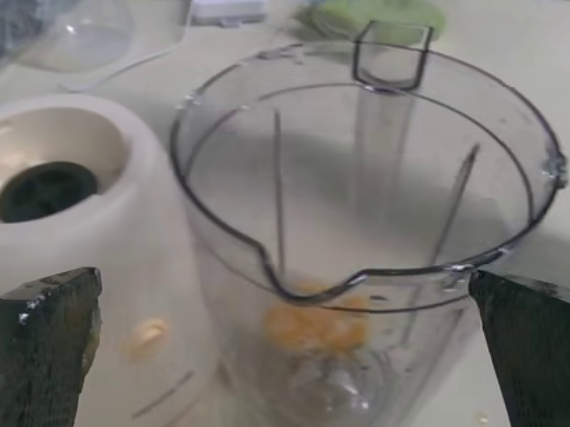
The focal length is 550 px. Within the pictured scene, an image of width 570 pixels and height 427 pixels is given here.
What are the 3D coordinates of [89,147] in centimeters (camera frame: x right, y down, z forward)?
(-9.1, -3.1, 24.6)

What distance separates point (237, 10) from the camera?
61.5cm

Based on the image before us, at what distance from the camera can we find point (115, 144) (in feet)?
0.773

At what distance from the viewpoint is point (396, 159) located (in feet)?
0.808

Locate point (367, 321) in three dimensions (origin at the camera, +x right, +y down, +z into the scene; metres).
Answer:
(0.022, 0.030, 0.150)

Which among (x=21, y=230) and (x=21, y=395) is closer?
(x=21, y=395)

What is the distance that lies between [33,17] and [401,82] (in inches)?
18.40

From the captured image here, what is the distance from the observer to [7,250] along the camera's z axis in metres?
0.189

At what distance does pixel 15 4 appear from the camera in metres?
0.554

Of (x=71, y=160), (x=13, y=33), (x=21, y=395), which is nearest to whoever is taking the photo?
(x=21, y=395)

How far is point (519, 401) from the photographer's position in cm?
8.7

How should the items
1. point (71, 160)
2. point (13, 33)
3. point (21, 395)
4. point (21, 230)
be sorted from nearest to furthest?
point (21, 395) < point (21, 230) < point (71, 160) < point (13, 33)

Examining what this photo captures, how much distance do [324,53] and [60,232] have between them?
0.127 meters

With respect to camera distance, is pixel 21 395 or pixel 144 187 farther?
pixel 144 187

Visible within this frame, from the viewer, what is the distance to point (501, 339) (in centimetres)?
9.3

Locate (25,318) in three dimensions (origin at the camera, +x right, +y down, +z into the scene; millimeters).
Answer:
(-33, 14, 67)

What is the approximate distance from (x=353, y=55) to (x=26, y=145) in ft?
0.503

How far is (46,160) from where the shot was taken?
249 millimetres

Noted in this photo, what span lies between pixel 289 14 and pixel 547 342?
0.621 meters

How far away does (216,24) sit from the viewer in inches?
24.41

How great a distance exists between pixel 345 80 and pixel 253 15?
1.399ft

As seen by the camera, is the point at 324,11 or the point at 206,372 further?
the point at 324,11

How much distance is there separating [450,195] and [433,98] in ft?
0.133
